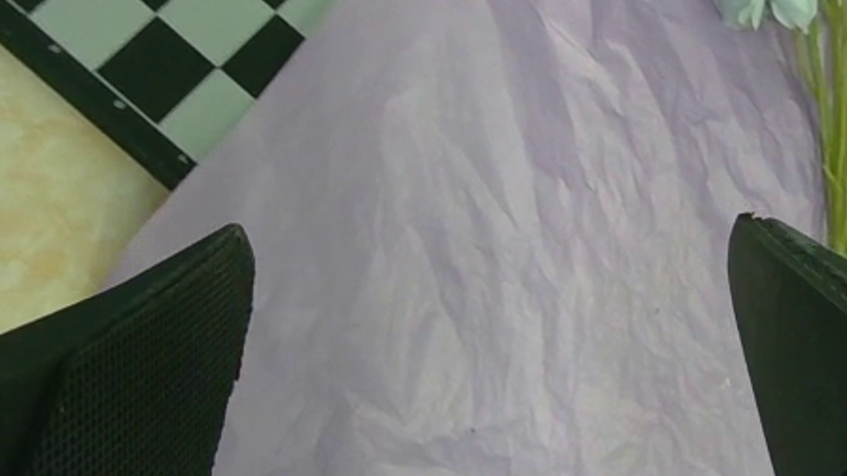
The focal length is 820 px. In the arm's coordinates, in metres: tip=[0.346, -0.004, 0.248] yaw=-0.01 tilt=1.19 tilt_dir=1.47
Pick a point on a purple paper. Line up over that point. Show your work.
Purple paper: pixel (501, 153)
Where the gripper would land: (394, 329)
Error right in the picture ~ 0.044 m
Error up in the picture ~ 0.076 m
Picture right, in the arm's axes = (cos(yaw), sin(yaw)) = (cos(-0.01), sin(-0.01)) = (1.000, -0.010)
Picture up, in the arm's axes = (-sin(yaw), cos(yaw)) = (0.010, 1.000)
Move = error right * picture right + error up * picture up = 0.044 * (1.000, -0.010) + 0.076 * (0.010, 1.000) = (0.045, 0.076) m
New position = tip + move = (0.346, -0.004) + (0.045, 0.076) = (0.391, 0.072) m
Length of the move = sqrt(0.045**2 + 0.076**2) = 0.088 m
Lined up before moving (within 0.02 m)? 0.088 >= 0.02, so no
